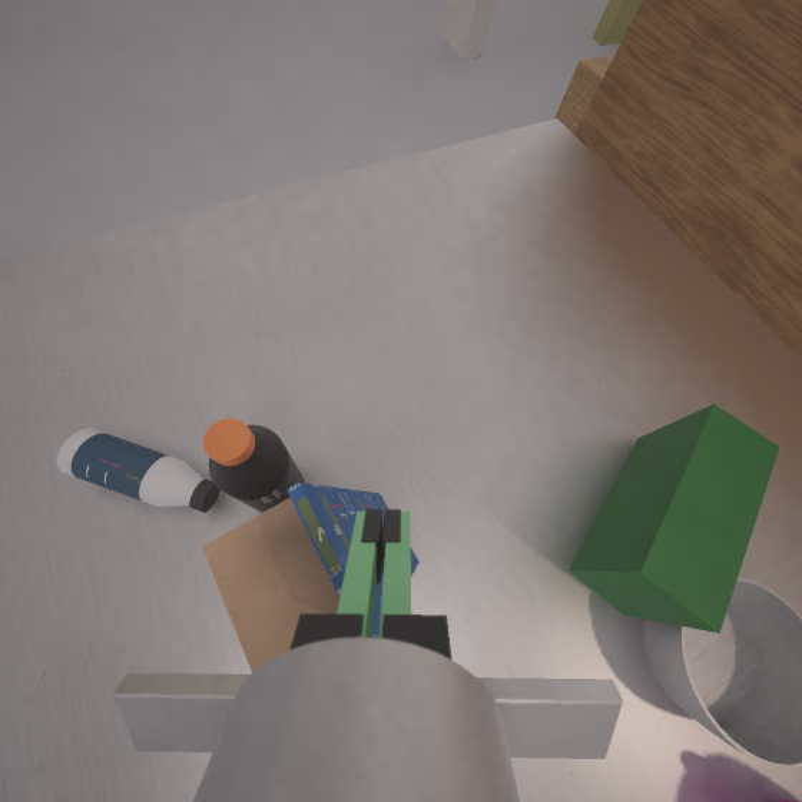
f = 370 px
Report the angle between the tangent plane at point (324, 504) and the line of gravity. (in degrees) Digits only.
16

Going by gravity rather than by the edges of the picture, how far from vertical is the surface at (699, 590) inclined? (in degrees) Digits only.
90

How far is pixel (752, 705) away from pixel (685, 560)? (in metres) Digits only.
0.21

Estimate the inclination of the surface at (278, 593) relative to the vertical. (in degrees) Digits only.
90

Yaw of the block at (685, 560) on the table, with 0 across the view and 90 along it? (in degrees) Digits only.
51

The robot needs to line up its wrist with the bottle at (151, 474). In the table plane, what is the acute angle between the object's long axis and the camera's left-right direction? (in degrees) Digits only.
18

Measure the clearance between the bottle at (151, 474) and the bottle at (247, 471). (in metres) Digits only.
0.02

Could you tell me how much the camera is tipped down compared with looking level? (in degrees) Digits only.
66

